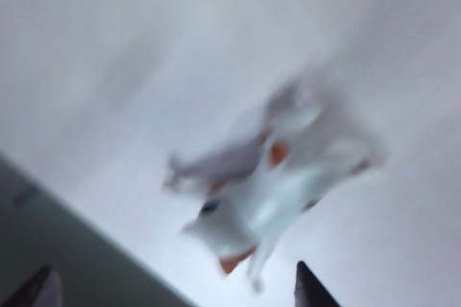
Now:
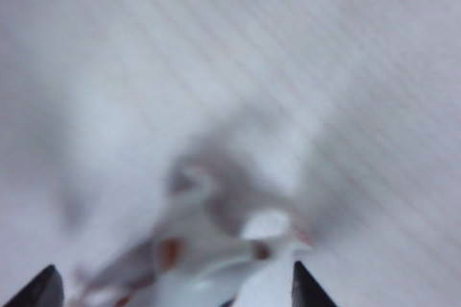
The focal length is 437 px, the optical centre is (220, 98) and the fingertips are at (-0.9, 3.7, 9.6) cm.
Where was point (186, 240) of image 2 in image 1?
[292, 146]
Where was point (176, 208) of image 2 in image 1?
[281, 119]
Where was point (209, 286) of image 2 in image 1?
[304, 186]
